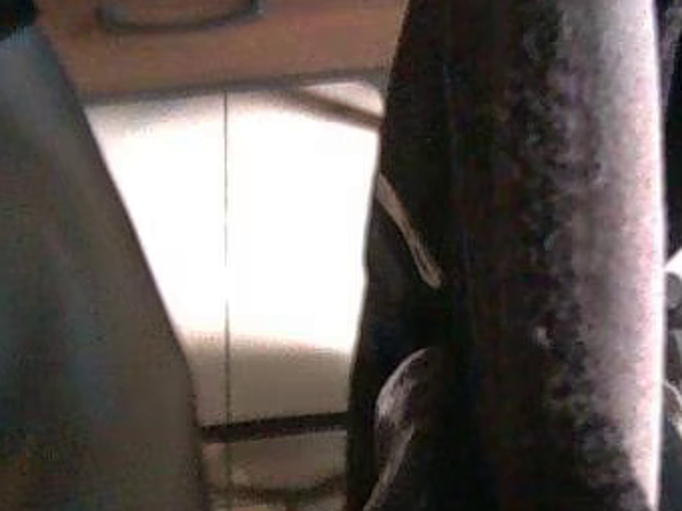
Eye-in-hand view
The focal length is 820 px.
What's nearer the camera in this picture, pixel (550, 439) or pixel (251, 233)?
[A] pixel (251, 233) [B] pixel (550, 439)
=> [B]
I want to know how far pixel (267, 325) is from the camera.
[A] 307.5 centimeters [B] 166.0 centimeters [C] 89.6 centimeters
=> [C]
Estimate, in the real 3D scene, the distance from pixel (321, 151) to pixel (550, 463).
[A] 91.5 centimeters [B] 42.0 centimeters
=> [A]
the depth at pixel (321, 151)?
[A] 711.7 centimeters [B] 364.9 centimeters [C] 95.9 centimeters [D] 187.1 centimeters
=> [C]
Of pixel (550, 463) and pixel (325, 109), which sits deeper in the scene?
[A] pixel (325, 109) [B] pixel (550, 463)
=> [A]
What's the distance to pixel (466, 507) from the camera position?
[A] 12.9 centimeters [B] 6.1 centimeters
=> [B]
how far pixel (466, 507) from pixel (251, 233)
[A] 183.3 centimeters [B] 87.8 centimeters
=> [B]
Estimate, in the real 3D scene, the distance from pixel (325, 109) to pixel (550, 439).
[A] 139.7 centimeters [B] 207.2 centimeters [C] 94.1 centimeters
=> [C]
